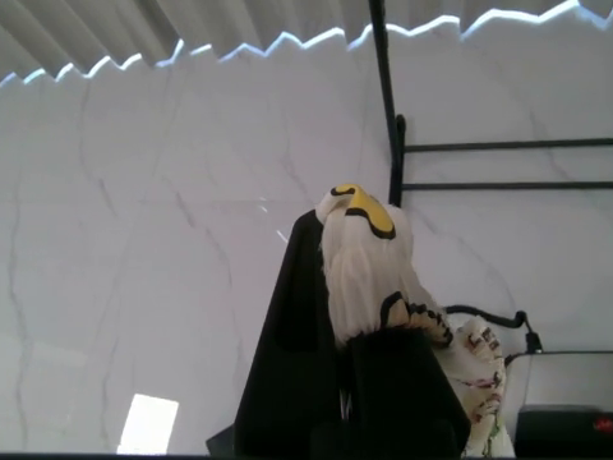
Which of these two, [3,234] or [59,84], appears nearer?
[3,234]

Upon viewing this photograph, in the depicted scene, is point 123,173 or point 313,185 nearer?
point 313,185

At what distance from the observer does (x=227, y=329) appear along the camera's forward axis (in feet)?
3.95

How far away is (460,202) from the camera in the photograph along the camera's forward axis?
4.030 feet

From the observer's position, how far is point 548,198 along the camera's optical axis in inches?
46.19

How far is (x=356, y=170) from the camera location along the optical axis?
4.450 ft

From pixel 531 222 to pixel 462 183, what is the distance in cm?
21.6

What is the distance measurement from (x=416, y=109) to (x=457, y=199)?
1.210 ft

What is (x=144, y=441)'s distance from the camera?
1.10 m

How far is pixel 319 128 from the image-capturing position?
1.46 metres

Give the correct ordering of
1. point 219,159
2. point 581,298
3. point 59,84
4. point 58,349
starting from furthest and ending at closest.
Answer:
point 59,84
point 219,159
point 58,349
point 581,298

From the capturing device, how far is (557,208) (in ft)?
3.79

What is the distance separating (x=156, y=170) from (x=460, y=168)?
1079 millimetres

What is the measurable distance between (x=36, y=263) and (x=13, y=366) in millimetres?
372

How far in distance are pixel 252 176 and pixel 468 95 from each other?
769 millimetres

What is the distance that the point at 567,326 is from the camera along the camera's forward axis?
3.357ft

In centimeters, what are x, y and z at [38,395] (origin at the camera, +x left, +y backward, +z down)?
(82.1, -122.2, 50.8)

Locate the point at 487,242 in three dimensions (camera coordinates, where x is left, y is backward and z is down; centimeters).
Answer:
(-49.9, -115.9, 3.4)

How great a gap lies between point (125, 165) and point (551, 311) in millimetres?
1508

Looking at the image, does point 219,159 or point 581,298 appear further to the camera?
point 219,159

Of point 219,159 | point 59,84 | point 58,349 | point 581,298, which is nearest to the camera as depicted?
point 581,298

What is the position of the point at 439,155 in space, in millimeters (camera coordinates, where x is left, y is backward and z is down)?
(-417, -1310, -233)

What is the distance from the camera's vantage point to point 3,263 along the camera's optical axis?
1518mm
